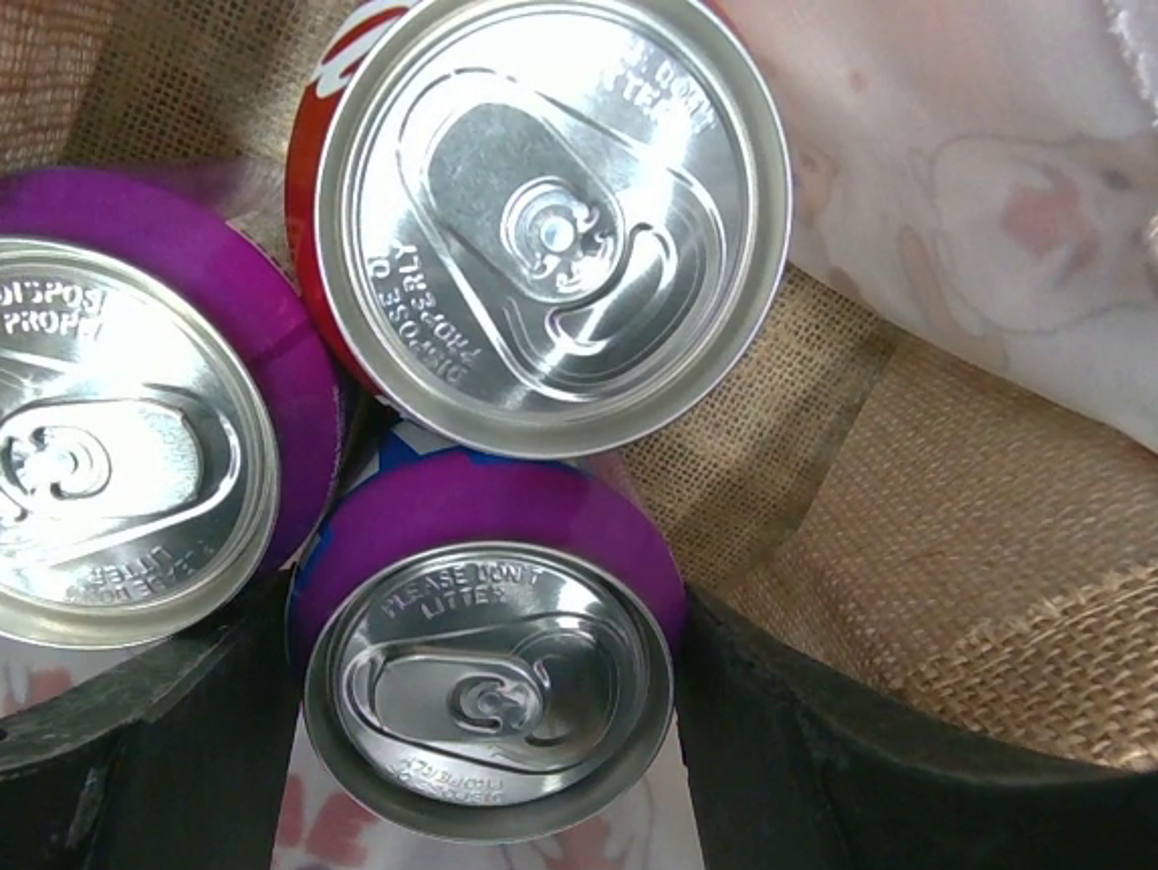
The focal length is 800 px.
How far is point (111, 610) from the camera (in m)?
0.105
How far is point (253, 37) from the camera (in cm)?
17.5
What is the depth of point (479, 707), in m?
0.108
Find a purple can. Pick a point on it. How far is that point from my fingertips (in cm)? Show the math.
Where the fingertips would meet: pixel (488, 590), depth: about 14.9 cm
Purple can: pixel (65, 283), depth: about 8.7 cm
Forward = object depth - fingertip depth = 8.7 - 14.9 = -6.2 cm
Right of the fingertips: about -4.6 cm
Down from the fingertips: about -4.2 cm
Distance = sqrt(forward^2 + right^2 + down^2) = sqrt((-6.2)^2 + (-4.6)^2 + (-4.2)^2) = 8.8 cm
